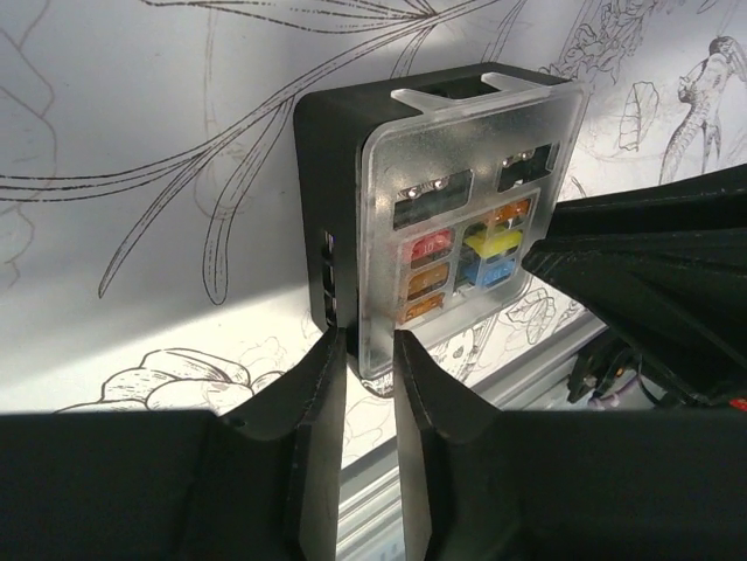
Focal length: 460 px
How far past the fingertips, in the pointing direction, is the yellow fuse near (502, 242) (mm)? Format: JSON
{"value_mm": 28}
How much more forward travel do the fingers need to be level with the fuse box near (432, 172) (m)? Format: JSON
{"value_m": 0.017}
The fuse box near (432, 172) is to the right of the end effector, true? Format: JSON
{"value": true}
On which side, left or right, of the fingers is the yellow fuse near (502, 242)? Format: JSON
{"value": "right"}
